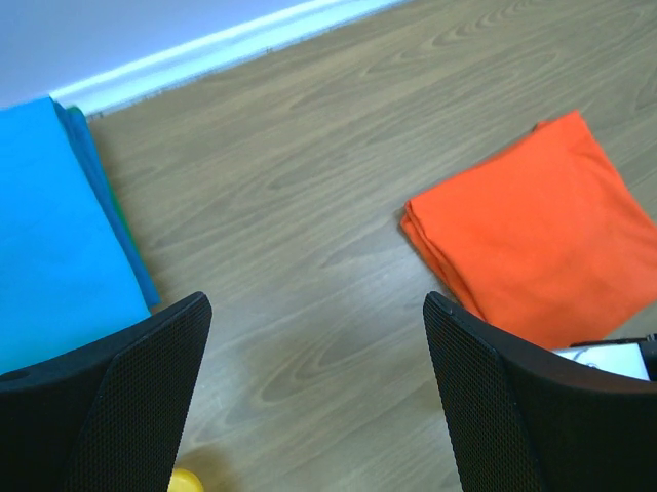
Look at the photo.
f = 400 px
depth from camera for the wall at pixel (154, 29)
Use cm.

Approx. 39.0cm.

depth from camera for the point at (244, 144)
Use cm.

Approx. 40.2cm.

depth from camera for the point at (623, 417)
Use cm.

Approx. 4.9cm.

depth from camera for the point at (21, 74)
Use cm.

Approx. 36.1cm.

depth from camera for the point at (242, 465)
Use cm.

Approx. 33.0cm.

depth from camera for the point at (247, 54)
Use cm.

Approx. 42.9cm.

